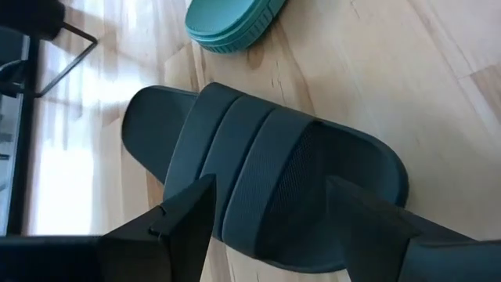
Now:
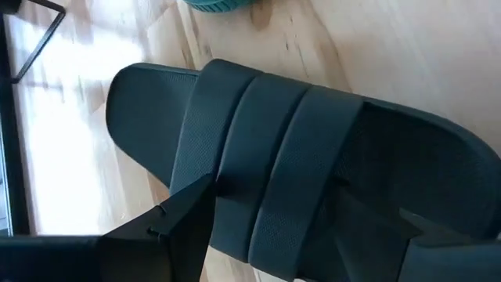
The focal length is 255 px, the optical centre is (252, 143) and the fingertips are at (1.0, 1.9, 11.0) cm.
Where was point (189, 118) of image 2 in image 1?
[186, 128]
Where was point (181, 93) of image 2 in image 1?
[184, 109]
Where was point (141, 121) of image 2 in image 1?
[149, 131]
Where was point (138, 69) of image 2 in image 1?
[154, 90]
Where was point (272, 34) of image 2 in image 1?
[262, 73]
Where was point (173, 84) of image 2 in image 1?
[180, 103]
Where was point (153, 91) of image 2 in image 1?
[163, 107]
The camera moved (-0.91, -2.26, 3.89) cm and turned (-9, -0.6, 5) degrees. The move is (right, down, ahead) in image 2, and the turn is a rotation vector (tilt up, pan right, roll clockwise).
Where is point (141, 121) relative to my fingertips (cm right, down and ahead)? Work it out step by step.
Match in image 1: (149, 131)
Lens distortion: small
Without the rotation = (149, 131) rotated by (9, 0.6, -5) degrees = (148, 100)
Shift in y = 100 - 121 = -21 px
Pixels from centre = 100 - 143 = -43 px
Depth = (focal length * move down - pixels from centre * move ahead) / shift = (255 * (-2.26) - (-43) * 3.89) / (-21) = (-576.3 - (-167.27)) / (-21) = -409.03 / (-21) = 19.5 cm
Right of the camera = (x - centre x) * depth / focal length = (141 - 252) * 19.5 / 255 = -8.5 cm
Down from the camera = (y - centre y) * depth / focal length = (121 - 143) * 19.5 / 255 = -1.7 cm
From the fingertips = (right, down, depth) - fingertips = (-8.5, -1.7, 19.5) - (1.0, 1.9, 11.0) = (-9.5, -3.6, 8.5) cm
Between the fingers? no
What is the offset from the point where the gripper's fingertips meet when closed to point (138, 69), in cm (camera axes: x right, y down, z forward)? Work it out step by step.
Match in image 1: (154, 90)
Lens distortion: small
Without the rotation = (154, 90) rotated by (9, 0.6, -5) degrees = (147, 56)
Shift in y = 56 - 69 = -13 px
Pixels from centre = 56 - 143 = -87 px
Depth = (focal length * move down - pixels from centre * move ahead) / shift = (255 * (-2.26) - (-87) * 3.89) / (-13) = (-576.3 - (-338.43)) / (-13) = -237.87 / (-13) = 18.3 cm
Right of the camera = (x - centre x) * depth / focal length = (138 - 252) * 18.3 / 255 = -8.2 cm
Down from the camera = (y - centre y) * depth / focal length = (69 - 143) * 18.3 / 255 = -5.3 cm
From the fingertips = (right, down, depth) - fingertips = (-8.2, -5.3, 18.3) - (1.0, 1.9, 11.0) = (-9.2, -7.2, 7.3) cm
Between the fingers? no
